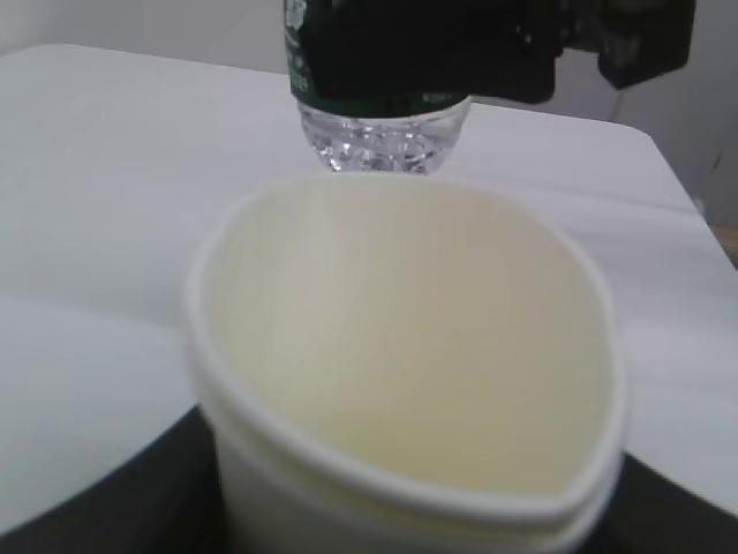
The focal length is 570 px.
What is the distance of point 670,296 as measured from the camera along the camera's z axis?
27.8 cm

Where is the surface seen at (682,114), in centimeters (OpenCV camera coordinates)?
(83.2, -38.1, 152.3)

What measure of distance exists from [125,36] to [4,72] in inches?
6.07

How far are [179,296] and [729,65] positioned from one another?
1634 millimetres

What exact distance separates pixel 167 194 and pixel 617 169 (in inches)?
12.18

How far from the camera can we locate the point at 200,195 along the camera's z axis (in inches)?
12.68

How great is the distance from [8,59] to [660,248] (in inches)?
21.24

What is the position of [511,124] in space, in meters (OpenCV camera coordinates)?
(0.120, -0.113, 0.481)

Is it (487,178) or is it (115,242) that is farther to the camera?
(487,178)

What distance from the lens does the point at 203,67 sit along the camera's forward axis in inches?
21.64

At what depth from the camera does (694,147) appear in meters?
1.56

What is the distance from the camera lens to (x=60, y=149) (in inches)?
13.94

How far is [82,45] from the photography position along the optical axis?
0.59 metres

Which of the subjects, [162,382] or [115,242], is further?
[115,242]

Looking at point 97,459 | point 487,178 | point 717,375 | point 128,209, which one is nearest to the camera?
point 97,459

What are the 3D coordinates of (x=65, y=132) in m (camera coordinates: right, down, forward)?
(-0.200, -0.083, 0.378)

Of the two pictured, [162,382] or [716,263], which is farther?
[716,263]

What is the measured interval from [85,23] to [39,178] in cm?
35.6

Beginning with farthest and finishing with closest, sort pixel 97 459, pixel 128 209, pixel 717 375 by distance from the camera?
pixel 128 209 > pixel 717 375 > pixel 97 459

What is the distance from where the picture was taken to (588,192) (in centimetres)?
37.5

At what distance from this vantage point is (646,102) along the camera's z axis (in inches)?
59.79

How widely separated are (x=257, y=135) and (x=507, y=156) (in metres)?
0.18

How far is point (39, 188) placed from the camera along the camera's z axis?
307mm
